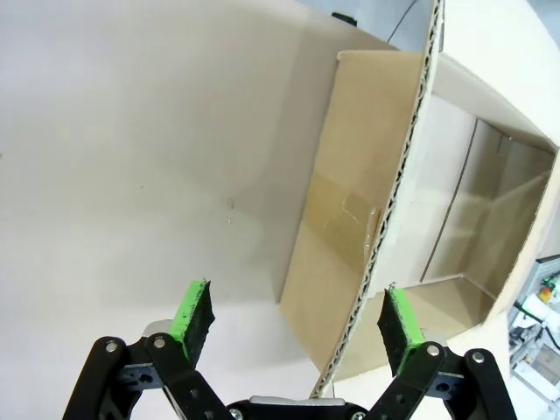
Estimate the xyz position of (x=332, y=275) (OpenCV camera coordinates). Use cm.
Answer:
(4.0, 4.6, 23.8)

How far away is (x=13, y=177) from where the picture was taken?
0.173 metres

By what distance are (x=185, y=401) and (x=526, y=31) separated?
1.108ft

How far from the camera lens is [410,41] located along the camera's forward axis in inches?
50.14

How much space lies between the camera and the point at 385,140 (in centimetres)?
19.1

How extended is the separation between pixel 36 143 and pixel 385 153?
0.240 meters

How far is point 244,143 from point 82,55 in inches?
5.52

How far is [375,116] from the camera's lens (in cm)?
20.0

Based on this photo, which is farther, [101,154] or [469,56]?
[101,154]

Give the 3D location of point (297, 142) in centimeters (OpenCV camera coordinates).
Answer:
(1.4, -6.0, 25.9)

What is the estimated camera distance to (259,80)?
0.738 feet

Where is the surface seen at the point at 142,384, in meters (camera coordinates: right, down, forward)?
(-0.047, 0.058, 0.090)

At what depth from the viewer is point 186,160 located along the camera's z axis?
228 millimetres

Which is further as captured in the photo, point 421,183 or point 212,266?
point 421,183

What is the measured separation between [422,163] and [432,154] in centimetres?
1.9

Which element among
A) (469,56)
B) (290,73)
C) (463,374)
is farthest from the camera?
(290,73)

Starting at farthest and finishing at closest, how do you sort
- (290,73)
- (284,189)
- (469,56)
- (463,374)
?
(284,189) > (290,73) > (469,56) > (463,374)

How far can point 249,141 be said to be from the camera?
242 mm

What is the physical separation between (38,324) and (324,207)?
0.931 feet

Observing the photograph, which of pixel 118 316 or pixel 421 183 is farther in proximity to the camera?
pixel 421 183

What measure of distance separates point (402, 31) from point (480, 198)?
1.208 m

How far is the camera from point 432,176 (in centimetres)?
34.2

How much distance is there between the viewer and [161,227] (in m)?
0.240
